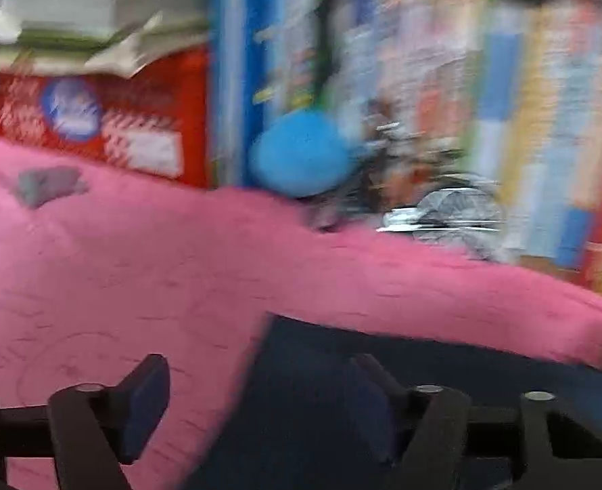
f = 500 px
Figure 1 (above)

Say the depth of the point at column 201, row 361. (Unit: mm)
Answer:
around 289 millimetres
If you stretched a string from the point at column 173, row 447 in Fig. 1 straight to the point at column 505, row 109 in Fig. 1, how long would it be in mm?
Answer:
around 337 millimetres
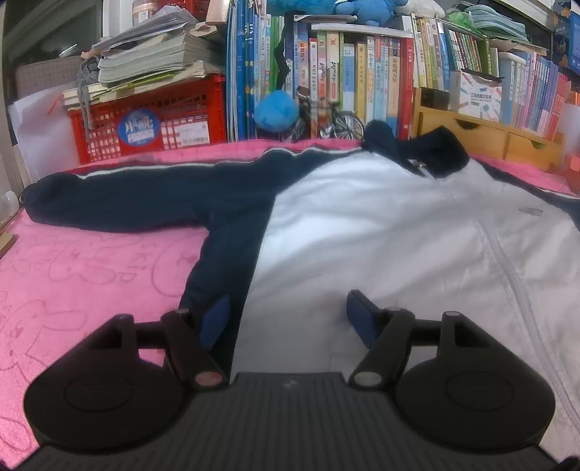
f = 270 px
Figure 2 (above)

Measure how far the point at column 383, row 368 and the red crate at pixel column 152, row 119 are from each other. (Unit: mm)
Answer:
around 537 millimetres
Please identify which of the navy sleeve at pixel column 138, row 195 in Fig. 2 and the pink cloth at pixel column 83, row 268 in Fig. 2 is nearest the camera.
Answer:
the pink cloth
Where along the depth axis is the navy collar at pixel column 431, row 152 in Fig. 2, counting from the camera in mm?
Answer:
around 379 millimetres
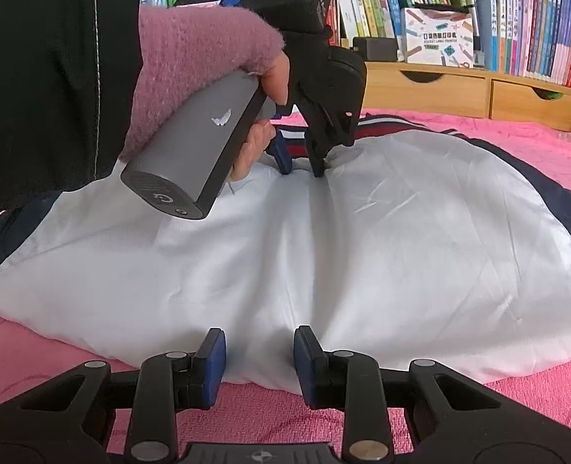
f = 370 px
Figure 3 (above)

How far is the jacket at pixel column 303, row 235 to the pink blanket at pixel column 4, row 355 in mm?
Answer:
around 200 millimetres
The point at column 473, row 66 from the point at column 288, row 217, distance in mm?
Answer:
around 500 millimetres
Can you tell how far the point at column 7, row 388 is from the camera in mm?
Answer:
around 145 millimetres
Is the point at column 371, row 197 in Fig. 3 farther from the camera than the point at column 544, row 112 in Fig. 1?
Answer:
no
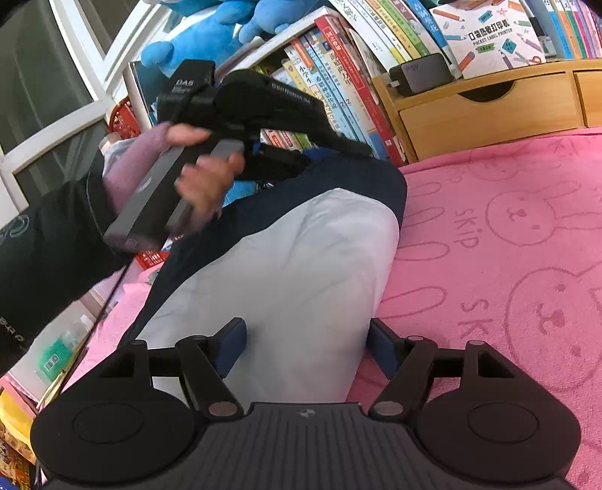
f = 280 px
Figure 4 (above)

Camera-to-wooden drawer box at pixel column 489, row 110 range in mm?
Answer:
around 230 millimetres
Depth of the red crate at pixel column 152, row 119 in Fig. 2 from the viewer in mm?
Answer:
around 437 millimetres
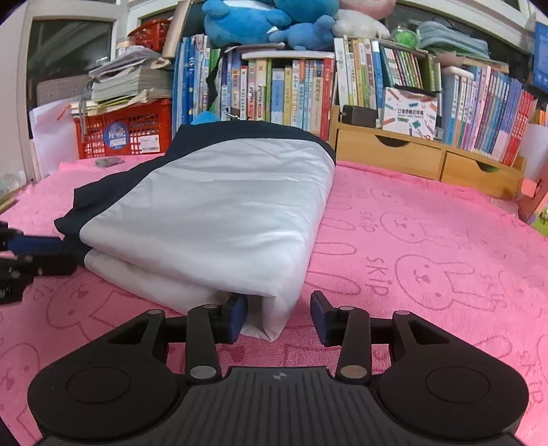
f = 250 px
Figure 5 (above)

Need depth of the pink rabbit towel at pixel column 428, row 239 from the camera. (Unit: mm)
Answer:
around 263 millimetres
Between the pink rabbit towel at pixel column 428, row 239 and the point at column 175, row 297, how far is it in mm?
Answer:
around 267 millimetres
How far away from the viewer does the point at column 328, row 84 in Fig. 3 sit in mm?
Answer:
around 221 millimetres
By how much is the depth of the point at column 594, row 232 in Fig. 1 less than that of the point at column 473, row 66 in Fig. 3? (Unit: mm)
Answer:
181 millimetres
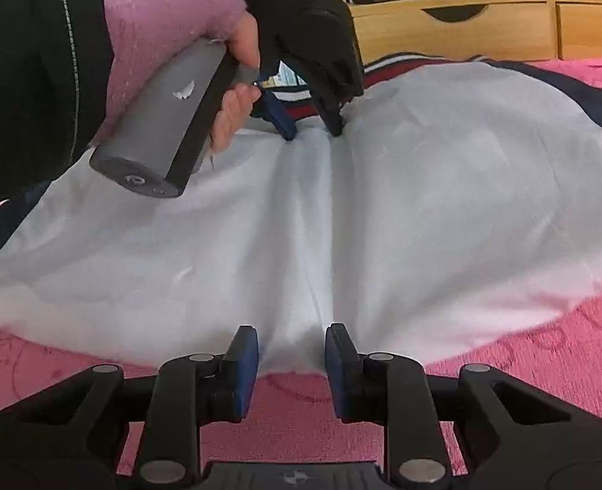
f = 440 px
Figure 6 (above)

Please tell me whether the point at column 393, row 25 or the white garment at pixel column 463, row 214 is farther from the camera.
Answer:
the point at column 393, row 25
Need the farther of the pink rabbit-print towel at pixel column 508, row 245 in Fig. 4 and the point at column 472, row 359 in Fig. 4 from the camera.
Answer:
the pink rabbit-print towel at pixel column 508, row 245 in Fig. 4
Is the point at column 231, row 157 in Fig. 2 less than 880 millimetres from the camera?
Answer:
yes
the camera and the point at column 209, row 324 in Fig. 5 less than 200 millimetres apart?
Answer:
yes
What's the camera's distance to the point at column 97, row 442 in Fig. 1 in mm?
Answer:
around 71 millimetres
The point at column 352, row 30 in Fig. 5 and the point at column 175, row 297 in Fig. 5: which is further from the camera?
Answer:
the point at column 352, row 30 in Fig. 5
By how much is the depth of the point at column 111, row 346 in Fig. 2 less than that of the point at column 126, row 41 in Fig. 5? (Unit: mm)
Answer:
336 millimetres
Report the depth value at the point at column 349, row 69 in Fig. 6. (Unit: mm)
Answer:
around 256 millimetres
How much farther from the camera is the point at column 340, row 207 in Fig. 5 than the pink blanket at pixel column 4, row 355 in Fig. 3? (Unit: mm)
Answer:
160 millimetres
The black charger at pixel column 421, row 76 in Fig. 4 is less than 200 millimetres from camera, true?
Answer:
no
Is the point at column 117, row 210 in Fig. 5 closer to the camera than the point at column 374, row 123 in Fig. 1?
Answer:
yes
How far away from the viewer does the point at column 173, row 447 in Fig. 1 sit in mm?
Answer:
around 239 millimetres
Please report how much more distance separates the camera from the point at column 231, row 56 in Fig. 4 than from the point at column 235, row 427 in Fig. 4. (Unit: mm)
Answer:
around 289 millimetres
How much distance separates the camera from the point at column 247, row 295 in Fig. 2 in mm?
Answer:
around 152 millimetres
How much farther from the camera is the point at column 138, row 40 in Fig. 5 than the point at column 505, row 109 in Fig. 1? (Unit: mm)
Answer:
58 millimetres
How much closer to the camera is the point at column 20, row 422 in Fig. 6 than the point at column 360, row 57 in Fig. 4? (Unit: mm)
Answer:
219 millimetres
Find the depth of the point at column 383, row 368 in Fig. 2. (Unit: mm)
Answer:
around 61 millimetres
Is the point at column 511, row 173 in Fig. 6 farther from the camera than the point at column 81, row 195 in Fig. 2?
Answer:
no
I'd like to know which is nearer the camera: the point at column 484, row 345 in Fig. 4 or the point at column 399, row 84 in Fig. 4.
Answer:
the point at column 484, row 345 in Fig. 4
